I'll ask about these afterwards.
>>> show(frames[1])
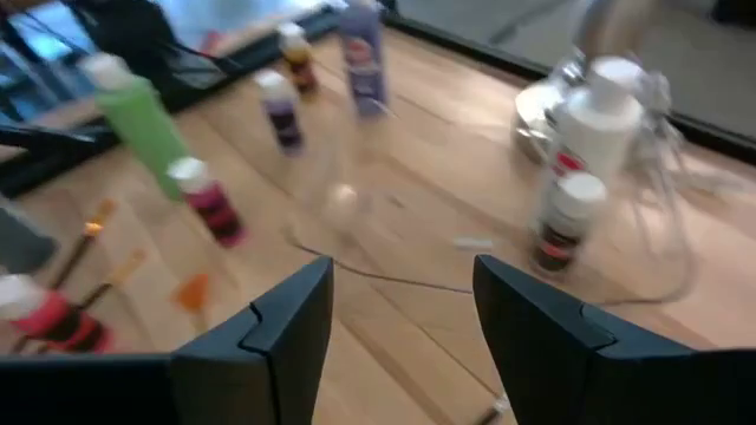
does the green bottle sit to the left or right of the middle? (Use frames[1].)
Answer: Left
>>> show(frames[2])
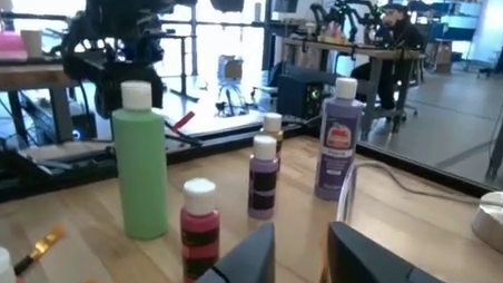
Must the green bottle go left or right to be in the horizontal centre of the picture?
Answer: Right
